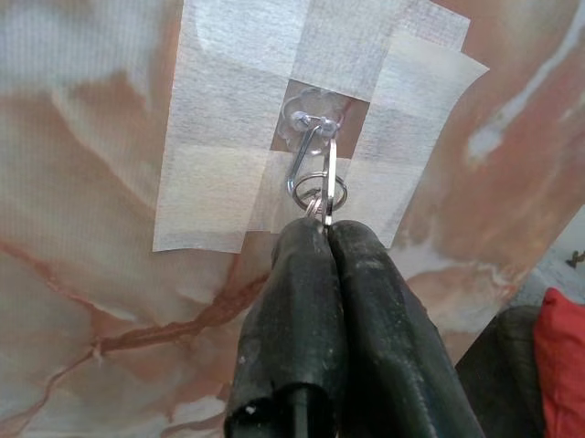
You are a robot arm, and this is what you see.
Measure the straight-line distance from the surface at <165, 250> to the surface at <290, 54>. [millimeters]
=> Around 90 mm.
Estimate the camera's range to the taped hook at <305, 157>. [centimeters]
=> About 14.5 cm from the camera.
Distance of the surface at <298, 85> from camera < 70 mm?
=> no
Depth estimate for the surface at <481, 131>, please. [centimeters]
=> I'd estimate 17.1 cm.
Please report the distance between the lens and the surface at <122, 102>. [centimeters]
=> About 11.5 cm.
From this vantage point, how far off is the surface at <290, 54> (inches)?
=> About 4.8 in from the camera.
